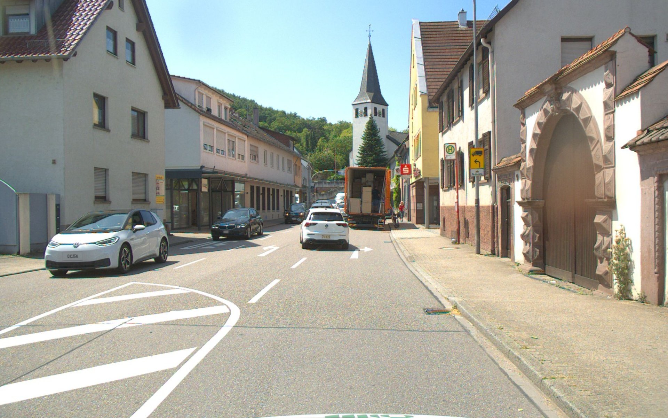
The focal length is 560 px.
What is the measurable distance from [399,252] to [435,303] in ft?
35.1

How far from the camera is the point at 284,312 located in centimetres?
828

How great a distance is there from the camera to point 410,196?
1885 inches

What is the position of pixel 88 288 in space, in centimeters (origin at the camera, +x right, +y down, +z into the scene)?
(-483, 153, 1082)

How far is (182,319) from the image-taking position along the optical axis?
300 inches

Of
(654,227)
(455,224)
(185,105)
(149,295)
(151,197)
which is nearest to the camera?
(654,227)

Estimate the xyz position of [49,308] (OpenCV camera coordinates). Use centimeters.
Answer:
(-439, 148, 851)

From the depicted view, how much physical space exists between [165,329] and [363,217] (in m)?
30.7

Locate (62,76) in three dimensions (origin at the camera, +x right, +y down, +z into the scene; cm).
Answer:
(-1026, -454, 2078)

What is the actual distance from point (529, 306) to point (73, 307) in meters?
6.90

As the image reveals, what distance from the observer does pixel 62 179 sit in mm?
20684

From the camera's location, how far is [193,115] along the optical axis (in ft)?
114

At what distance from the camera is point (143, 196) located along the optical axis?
90.3ft

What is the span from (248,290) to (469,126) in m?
13.1

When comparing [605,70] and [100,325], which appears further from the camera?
[605,70]

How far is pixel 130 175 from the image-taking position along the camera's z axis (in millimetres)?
25960

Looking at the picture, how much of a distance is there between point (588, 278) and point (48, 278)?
12036mm

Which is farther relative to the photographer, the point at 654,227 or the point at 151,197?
the point at 151,197

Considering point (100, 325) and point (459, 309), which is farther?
point (459, 309)

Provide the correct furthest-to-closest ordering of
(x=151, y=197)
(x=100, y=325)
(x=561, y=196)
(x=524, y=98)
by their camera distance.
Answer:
(x=151, y=197) > (x=524, y=98) > (x=561, y=196) > (x=100, y=325)

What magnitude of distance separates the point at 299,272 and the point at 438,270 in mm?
3460

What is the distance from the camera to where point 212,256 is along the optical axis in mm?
18572

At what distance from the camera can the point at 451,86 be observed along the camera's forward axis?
24733 millimetres
